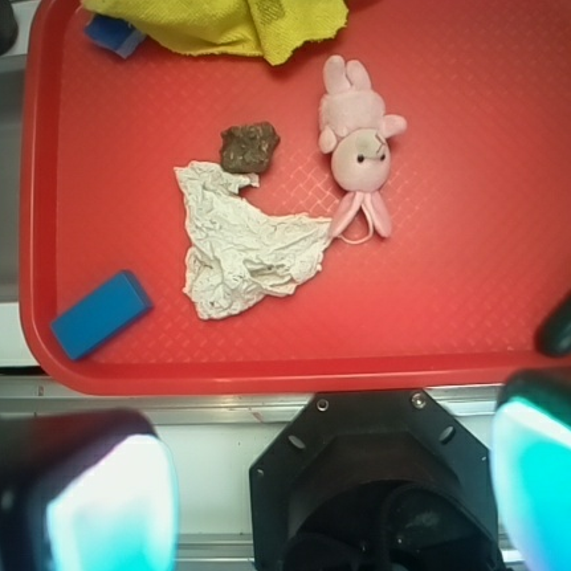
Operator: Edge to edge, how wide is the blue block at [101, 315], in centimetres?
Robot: 3.2
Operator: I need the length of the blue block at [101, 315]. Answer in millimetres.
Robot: 69
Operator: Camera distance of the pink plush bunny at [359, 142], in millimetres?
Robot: 263
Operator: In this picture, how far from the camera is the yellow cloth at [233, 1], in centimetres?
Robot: 27.4
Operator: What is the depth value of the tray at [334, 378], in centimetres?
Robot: 27.7
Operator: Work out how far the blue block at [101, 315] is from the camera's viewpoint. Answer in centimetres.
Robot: 28.3
